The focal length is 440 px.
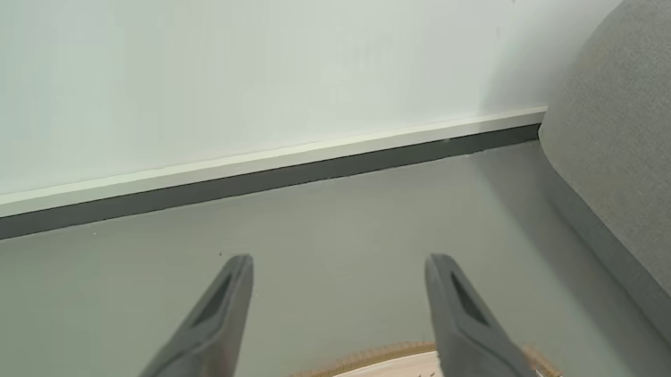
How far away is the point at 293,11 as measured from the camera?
499 millimetres

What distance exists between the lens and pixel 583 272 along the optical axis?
0.570 metres

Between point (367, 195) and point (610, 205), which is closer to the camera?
point (610, 205)

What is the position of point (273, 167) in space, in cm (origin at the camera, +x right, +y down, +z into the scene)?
(-8.6, -2.9, 62.3)

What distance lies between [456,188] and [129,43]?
479 mm

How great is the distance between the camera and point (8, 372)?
1.463 feet

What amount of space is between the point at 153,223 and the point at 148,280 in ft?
0.308

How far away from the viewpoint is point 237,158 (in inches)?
23.77

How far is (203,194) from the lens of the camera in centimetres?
62.7

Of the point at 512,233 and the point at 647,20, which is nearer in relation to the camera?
the point at 647,20

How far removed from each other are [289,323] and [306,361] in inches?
2.10

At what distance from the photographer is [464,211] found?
0.649m

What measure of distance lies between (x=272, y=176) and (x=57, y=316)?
0.332 metres

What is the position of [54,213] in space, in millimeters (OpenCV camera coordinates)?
(-373, 33, 569)

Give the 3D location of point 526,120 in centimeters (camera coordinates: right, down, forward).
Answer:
(31.0, -11.0, 71.4)

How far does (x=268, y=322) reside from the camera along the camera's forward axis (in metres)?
0.508

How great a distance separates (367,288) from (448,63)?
0.321m

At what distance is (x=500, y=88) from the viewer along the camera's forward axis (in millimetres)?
671

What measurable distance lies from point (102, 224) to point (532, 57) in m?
0.655

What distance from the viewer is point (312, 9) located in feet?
1.653

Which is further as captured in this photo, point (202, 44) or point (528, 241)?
point (528, 241)
